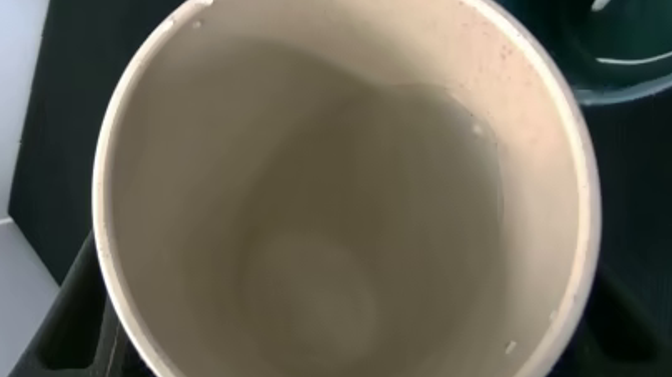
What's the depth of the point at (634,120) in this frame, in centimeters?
22.5cm
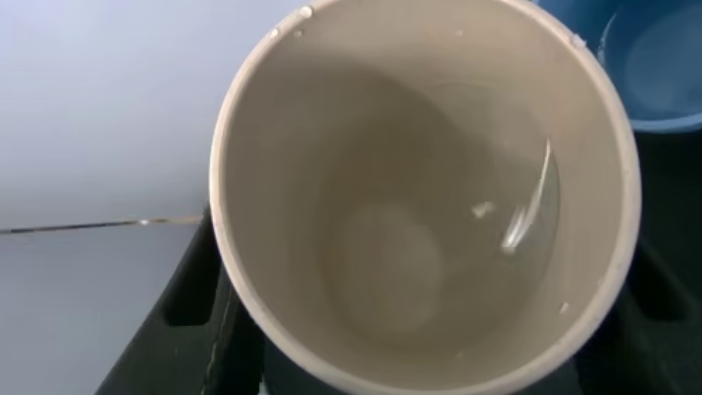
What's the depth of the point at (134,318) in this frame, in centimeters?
38.8cm
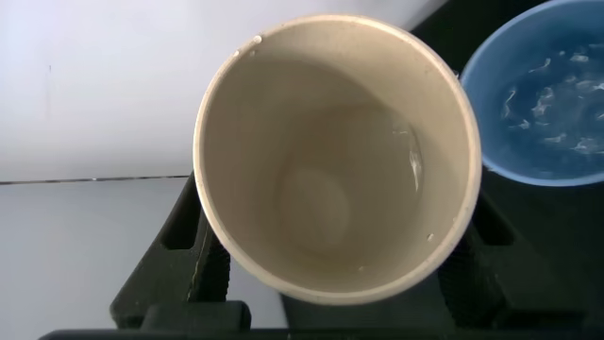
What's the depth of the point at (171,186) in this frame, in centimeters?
43.5cm
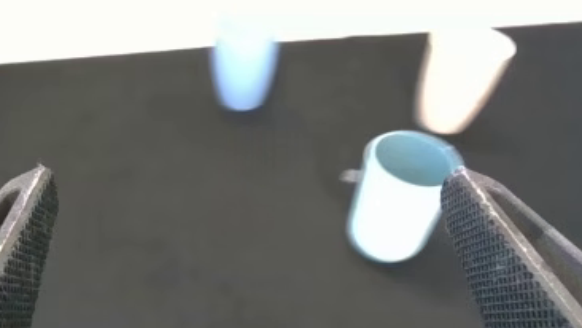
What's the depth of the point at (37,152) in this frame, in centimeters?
55.0cm
